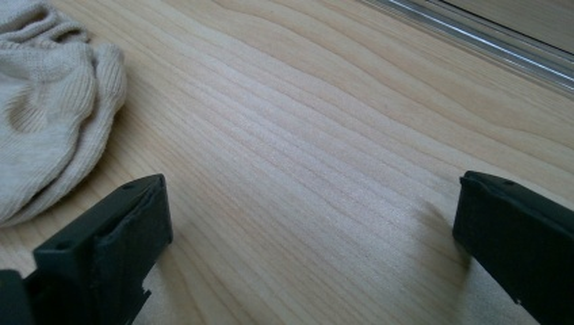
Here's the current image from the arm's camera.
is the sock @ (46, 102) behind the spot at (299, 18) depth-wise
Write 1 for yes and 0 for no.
0
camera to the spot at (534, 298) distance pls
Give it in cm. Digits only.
6.2
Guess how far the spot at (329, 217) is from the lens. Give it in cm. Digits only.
9.9
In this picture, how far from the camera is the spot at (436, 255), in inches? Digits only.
3.7
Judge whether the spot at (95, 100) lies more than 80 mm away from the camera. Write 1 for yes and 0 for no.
1
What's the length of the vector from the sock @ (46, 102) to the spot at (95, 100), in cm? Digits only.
1.9
